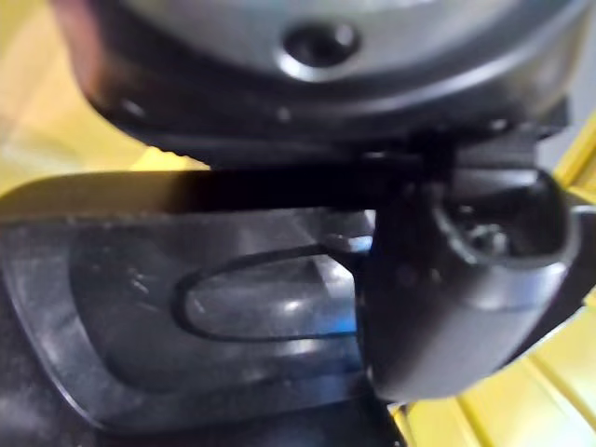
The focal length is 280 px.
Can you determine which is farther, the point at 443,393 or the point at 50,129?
the point at 50,129

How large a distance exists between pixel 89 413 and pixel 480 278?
0.385ft

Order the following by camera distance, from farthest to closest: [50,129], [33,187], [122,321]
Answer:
[50,129] → [122,321] → [33,187]

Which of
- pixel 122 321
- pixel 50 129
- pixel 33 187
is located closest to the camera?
pixel 33 187

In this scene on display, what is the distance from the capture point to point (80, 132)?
0.177m

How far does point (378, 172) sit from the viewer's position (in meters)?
0.057

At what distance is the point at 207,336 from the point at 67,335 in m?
0.040

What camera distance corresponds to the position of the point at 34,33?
128 mm

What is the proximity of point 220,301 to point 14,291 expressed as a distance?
5.1 cm

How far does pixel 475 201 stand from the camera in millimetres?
44

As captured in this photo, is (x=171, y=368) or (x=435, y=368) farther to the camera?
(x=171, y=368)

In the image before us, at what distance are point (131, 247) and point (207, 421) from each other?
0.068 meters

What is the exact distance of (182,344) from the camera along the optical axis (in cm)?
9.8

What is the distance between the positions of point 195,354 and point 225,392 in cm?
1.8

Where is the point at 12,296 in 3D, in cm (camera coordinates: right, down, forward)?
(-7.3, 1.4, 6.7)

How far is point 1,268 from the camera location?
63 mm

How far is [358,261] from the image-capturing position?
74mm

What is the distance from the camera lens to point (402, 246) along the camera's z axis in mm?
49

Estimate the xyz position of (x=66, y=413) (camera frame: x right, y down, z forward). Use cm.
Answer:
(-7.4, 5.3, 8.3)

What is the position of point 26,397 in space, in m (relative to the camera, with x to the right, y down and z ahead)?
(-0.078, 0.043, 0.073)

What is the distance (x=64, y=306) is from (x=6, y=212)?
3.0 centimetres

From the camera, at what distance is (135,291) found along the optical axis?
3.30 inches
